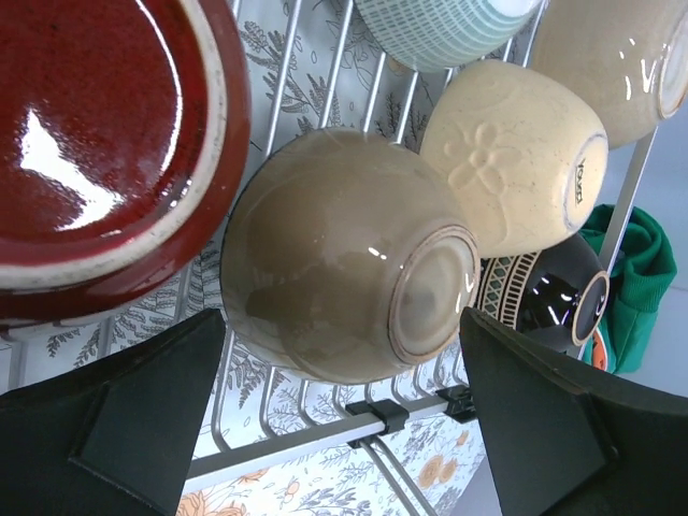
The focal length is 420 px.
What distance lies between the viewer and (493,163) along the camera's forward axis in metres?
0.194

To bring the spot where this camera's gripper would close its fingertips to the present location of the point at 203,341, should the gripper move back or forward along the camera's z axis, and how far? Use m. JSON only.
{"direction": "back", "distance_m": 0.022}

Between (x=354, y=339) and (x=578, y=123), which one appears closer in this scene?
(x=354, y=339)

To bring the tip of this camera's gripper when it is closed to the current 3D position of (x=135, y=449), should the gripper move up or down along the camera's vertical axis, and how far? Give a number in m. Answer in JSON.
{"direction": "down", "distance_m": 0.020}

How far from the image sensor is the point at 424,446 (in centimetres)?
40.4

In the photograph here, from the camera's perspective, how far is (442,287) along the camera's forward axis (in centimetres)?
15.4

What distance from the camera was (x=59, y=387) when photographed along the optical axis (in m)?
0.078

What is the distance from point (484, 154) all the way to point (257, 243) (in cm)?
11.7

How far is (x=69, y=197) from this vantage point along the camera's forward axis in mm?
66

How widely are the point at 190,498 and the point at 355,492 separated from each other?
157mm

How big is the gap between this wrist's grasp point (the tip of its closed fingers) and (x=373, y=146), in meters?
0.064

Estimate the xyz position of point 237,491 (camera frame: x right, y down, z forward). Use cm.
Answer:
(-6.6, 14.1, 25.8)

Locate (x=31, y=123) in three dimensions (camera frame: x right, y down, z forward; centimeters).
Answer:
(-4.5, -2.0, 6.0)

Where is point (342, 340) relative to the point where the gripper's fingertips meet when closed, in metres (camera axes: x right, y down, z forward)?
(0.001, 0.006, -0.009)

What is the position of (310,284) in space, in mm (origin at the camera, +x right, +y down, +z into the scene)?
(-11, 7, 136)

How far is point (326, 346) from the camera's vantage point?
0.464 feet

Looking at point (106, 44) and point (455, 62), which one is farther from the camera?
point (455, 62)

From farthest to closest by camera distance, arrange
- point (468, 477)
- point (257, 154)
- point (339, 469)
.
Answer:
point (468, 477) > point (339, 469) > point (257, 154)

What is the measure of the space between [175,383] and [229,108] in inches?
2.72

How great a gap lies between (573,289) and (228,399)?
21.7 cm

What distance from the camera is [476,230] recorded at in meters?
0.208

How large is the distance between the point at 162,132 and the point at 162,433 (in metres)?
0.070

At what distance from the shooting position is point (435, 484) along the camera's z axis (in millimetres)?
447

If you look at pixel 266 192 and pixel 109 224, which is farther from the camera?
pixel 266 192

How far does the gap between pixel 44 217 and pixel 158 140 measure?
0.071 ft

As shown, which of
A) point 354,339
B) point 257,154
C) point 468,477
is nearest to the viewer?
point 354,339

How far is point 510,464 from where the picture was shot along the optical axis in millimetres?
103
